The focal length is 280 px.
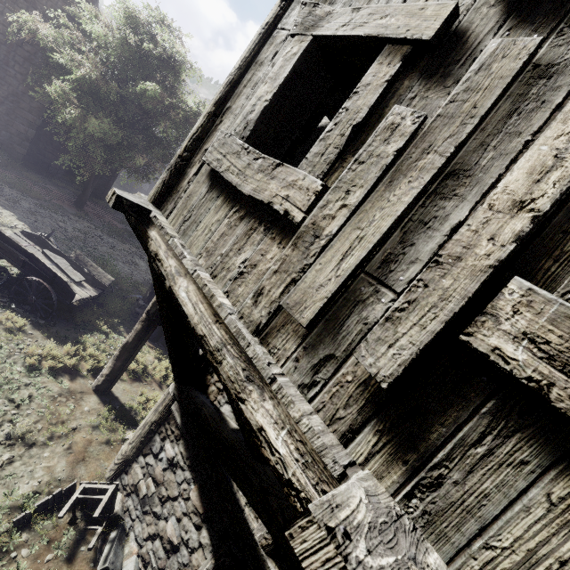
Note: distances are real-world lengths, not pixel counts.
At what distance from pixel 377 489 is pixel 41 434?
6825 millimetres

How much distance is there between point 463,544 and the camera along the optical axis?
0.97 metres

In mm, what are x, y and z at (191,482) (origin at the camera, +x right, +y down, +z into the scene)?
(-1450, 3045, 4398)

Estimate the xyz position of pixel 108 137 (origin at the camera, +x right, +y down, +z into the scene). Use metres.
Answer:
(-7.56, -6.31, 12.20)

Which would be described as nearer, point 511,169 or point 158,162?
point 511,169

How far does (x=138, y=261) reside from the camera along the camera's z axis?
1608cm

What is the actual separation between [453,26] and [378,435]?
2150mm

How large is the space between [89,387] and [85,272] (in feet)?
13.9

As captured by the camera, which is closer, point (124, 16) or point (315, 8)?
point (315, 8)

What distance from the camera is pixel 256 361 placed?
4.95 feet

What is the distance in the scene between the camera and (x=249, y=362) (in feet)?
5.24

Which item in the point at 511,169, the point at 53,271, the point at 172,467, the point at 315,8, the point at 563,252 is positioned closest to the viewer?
the point at 563,252

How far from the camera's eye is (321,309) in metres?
1.47

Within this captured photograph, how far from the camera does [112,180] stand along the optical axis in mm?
21734

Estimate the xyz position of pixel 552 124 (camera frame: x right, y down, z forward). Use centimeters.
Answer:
(108, -65, 115)

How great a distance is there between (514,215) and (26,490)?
23.0 ft

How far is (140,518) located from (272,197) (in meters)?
5.84

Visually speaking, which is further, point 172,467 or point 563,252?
point 172,467

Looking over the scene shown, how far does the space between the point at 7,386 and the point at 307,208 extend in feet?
24.1

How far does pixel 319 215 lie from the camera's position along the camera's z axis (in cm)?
164

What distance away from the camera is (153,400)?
315 inches

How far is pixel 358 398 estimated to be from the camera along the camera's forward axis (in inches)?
50.5

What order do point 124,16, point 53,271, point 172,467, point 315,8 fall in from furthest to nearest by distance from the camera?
point 124,16 → point 53,271 → point 172,467 → point 315,8
